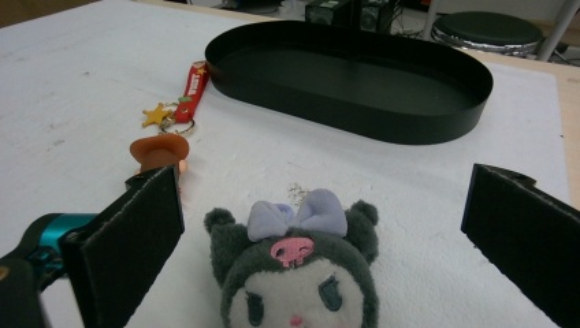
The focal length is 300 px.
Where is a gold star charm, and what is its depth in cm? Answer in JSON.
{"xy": [157, 114], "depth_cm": 28.5}
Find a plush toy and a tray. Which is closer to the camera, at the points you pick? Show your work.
Plush toy: at (290, 263), depth ≈ 11.5 cm
Tray: at (396, 89), depth ≈ 30.5 cm
Compare the depths: 11.5 < 30.5
Closer to the camera: plush toy
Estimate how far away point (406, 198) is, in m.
0.202
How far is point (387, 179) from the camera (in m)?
0.216
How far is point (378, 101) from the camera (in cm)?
29.0
